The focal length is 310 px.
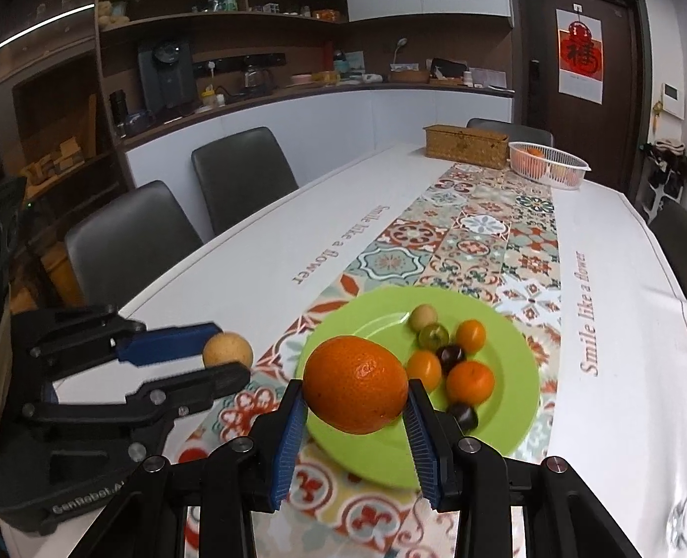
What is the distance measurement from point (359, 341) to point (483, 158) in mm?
881

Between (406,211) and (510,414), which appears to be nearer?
(510,414)

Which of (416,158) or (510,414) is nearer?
(510,414)

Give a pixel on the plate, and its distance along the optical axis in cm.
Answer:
(524, 385), 21.8 cm

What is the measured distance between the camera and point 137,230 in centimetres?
70.3

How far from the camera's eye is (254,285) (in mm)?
414

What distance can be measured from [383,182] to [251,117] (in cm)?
72.6

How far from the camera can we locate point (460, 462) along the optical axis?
6.6 cm

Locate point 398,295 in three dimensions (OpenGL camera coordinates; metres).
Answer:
(0.060, -0.018, -0.331)

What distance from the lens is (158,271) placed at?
74.1cm

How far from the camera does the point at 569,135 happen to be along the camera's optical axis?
59.59 inches

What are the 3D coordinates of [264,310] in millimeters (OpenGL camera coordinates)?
(-97, -38, -367)

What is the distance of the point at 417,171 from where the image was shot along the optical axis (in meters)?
0.771

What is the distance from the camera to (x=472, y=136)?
2.539 ft

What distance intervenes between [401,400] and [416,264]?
329 mm

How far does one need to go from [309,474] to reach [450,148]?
0.911m

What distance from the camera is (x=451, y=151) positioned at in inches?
32.92

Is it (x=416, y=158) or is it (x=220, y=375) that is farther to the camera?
(x=416, y=158)

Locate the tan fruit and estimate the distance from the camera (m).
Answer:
[228, 351], 0.139 m
